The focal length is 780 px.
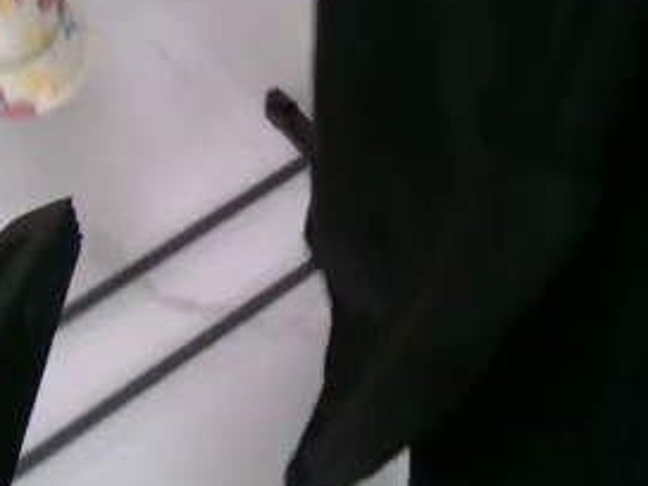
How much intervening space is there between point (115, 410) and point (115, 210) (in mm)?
285

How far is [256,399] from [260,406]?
0.034 ft

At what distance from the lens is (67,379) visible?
941 millimetres

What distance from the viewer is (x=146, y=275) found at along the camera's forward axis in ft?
3.31

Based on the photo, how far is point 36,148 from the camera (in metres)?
1.11

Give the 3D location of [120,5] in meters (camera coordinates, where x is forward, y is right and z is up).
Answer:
(1.249, -0.331, 0.384)

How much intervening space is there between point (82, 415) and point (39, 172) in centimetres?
37.3

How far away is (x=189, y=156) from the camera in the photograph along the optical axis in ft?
3.62

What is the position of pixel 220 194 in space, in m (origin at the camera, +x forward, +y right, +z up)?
(1.069, -0.144, 0.066)

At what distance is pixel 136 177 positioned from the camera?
1089 millimetres

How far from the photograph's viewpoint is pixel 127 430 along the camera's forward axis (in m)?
0.91

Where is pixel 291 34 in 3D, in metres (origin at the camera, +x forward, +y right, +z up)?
(1.217, -0.052, 0.327)

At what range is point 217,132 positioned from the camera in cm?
112.4

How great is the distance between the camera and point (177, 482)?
0.88 metres

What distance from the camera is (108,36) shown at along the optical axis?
1.22 m

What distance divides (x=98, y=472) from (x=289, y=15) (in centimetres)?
74.8
